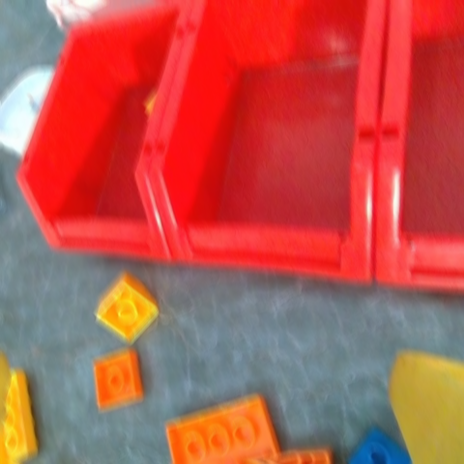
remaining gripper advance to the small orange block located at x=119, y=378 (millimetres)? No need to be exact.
Estimated 124 mm.
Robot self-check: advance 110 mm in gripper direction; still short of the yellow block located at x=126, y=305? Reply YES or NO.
YES
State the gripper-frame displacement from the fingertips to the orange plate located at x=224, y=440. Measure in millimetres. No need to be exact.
15 mm right, 134 mm down and 74 mm forward, relative to the hand.
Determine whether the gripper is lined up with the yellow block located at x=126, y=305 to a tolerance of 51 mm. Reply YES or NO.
NO
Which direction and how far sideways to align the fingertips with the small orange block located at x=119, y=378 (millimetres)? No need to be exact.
About 57 mm left, I think.
